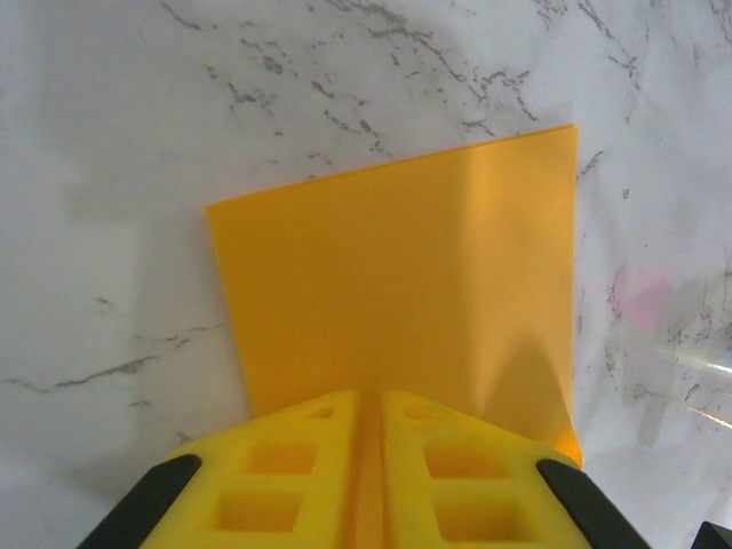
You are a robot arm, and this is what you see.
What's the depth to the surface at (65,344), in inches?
2.4 inches.

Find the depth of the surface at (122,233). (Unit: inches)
2.5 inches.

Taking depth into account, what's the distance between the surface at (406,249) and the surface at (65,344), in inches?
2.4 inches.

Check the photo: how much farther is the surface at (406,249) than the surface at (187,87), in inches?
1.1 inches.

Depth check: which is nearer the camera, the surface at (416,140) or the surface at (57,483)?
The surface at (57,483).

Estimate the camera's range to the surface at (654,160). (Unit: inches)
5.7 inches.

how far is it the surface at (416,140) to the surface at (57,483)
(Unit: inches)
3.2 inches.

